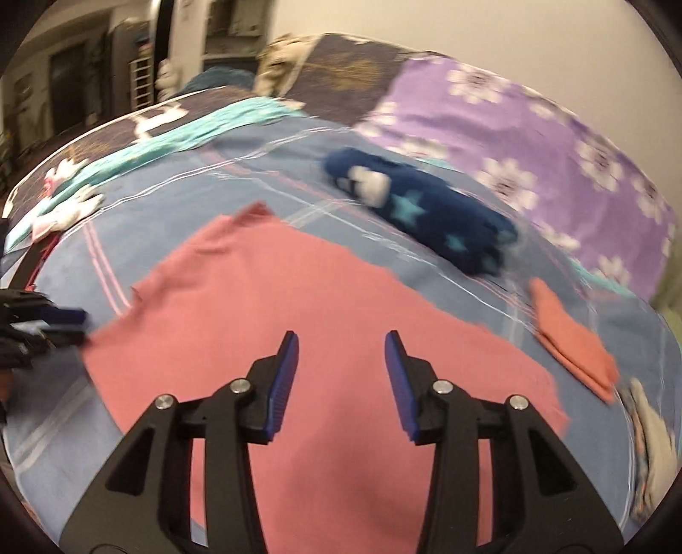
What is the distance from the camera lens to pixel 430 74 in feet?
2.659

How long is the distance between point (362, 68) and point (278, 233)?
3.477ft

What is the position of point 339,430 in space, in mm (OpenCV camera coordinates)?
(-2, 115, 164)

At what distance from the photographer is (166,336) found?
0.608 ft

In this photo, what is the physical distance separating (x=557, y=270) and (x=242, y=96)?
3.560 ft

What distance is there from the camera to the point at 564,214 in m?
0.659

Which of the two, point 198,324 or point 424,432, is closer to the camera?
point 424,432

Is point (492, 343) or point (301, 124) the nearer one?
point (492, 343)

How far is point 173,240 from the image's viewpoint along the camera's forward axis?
0.920 ft

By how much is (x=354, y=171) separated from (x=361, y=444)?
1.347 ft

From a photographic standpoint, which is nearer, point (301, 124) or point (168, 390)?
point (168, 390)

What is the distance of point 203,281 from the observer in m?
0.235

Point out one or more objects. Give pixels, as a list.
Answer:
- small folded orange cloth (571, 337)

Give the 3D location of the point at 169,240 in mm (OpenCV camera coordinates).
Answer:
(-218, -37, 277)

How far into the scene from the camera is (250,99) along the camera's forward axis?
68.7cm

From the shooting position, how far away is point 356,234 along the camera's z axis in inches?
13.52

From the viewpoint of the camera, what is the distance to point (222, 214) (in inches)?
13.12

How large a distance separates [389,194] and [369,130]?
0.661 meters
